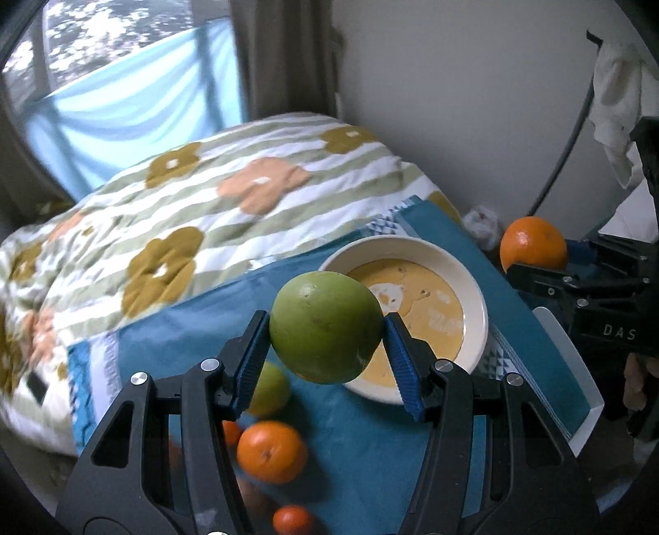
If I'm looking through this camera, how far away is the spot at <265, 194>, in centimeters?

Approximately 71.2 centimetres.

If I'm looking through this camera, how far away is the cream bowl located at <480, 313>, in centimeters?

Approximately 24.1 centimetres.

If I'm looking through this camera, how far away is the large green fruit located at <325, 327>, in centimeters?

Approximately 9.6 centimetres.

